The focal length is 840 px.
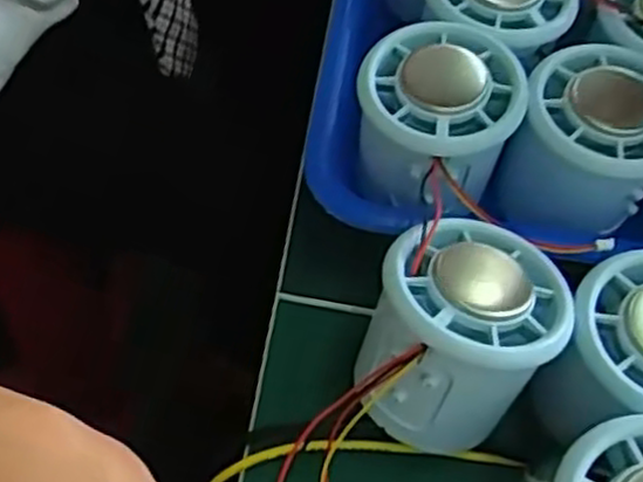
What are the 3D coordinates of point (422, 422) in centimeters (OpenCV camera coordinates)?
(3.1, 5.7, 26.2)

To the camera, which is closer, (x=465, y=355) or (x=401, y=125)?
(x=465, y=355)

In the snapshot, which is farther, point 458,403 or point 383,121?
point 383,121

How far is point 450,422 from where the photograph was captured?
26.0 centimetres

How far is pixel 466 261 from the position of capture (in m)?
0.26

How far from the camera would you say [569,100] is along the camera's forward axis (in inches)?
11.54

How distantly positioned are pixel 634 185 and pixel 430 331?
104mm

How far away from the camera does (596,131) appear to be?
28.4 centimetres

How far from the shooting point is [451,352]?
23.5 cm

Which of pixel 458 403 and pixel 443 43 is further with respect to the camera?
pixel 443 43

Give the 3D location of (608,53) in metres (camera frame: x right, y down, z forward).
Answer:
(0.099, -0.065, 0.301)

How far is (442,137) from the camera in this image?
0.28m

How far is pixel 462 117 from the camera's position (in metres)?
0.28

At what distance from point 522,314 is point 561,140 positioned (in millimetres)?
70

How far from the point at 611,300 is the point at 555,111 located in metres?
0.07

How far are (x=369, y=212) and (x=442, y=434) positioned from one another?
3.17 inches

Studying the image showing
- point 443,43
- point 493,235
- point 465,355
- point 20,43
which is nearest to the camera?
point 465,355

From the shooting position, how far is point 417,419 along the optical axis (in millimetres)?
260

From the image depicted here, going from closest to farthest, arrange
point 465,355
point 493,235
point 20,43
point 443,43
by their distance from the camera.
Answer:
1. point 465,355
2. point 493,235
3. point 443,43
4. point 20,43

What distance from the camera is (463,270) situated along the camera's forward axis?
0.26 meters

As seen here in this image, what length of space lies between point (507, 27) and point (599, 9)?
3.7 cm

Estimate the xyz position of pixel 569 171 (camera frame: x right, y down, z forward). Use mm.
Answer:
(85, -24, 295)
